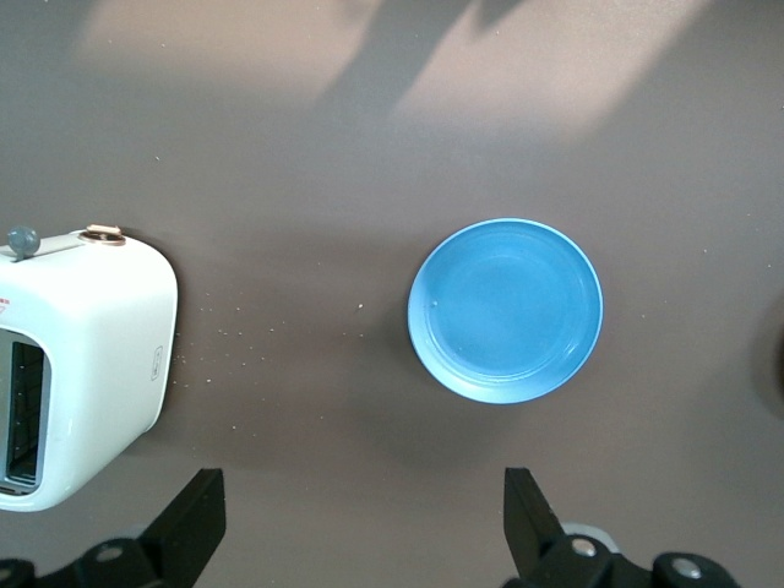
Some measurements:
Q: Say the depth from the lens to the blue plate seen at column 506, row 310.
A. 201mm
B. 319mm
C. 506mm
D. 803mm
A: C.
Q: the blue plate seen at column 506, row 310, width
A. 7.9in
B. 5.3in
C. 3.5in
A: A.
